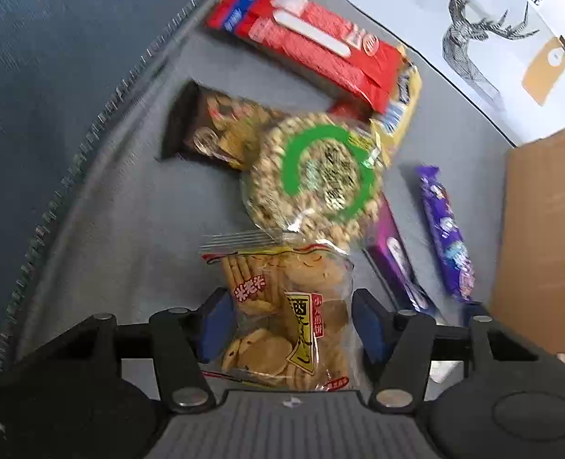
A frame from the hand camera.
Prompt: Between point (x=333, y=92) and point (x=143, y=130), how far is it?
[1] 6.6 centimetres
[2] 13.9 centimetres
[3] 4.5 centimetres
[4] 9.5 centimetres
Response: 2

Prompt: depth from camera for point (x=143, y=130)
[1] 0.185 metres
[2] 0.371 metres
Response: 1

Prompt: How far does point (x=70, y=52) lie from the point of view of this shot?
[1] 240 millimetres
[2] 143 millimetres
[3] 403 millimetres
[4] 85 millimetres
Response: 4

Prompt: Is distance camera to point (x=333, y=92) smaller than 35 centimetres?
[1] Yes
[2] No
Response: 1

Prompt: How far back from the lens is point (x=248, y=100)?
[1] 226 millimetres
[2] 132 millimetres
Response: 1

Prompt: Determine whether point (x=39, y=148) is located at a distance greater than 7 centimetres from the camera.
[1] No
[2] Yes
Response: 2

